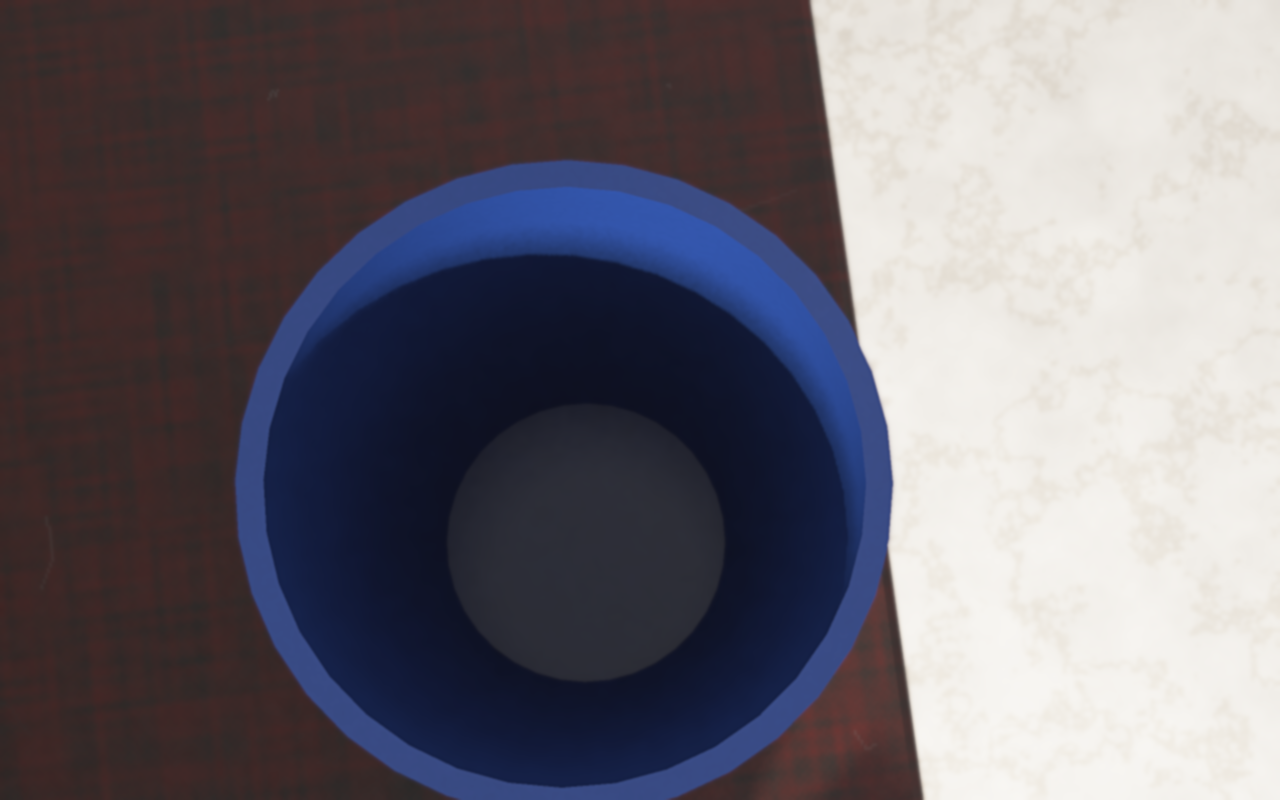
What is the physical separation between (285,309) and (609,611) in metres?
0.072

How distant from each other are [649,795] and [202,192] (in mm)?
157

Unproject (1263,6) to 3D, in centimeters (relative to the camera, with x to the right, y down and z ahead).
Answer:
(39.8, -25.1, 129.8)

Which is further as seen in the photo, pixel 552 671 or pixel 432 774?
pixel 552 671

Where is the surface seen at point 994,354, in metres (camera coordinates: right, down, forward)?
(0.221, -0.028, 1.268)

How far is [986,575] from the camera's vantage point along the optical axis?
1.250m

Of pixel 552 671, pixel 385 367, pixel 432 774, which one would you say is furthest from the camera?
pixel 552 671

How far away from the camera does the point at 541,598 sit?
32.0 cm

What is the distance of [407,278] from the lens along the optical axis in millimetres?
236

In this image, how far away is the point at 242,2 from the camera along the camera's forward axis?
33.7 cm

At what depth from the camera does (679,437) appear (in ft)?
1.056

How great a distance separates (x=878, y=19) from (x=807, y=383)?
1.093m

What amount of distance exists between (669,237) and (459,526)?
0.101 metres

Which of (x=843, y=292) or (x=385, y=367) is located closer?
(x=385, y=367)

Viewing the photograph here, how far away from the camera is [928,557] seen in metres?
1.251

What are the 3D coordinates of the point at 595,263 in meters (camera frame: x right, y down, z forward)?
(-0.005, -0.017, 0.251)

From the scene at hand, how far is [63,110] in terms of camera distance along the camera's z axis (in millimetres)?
334

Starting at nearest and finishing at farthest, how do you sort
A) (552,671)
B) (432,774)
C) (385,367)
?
(432,774) < (385,367) < (552,671)

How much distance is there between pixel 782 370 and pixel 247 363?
115 mm

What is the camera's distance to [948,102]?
128.9cm

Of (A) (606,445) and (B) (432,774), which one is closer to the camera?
(B) (432,774)

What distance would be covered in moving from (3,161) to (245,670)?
92 mm

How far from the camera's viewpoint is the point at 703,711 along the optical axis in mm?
243
